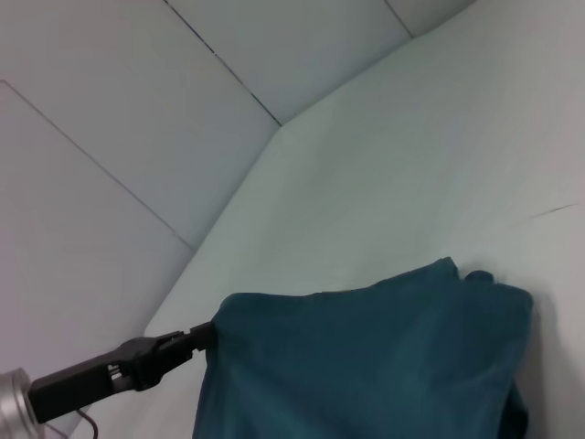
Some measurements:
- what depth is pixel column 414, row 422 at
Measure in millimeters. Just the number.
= 348
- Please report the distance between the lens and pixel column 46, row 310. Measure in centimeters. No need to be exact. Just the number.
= 87
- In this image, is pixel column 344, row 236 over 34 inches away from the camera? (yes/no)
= no
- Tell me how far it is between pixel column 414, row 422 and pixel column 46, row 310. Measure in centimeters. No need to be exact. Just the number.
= 70
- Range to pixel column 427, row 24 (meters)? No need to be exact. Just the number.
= 0.94
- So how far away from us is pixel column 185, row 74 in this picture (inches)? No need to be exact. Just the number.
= 45
